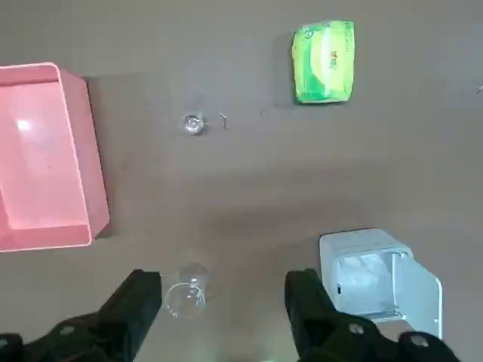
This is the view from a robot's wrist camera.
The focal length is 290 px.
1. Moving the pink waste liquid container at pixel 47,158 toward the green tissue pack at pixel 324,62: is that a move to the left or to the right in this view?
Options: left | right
right
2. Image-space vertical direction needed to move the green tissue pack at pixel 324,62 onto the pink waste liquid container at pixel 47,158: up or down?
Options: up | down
down
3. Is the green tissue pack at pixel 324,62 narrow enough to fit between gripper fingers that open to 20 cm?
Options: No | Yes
Yes
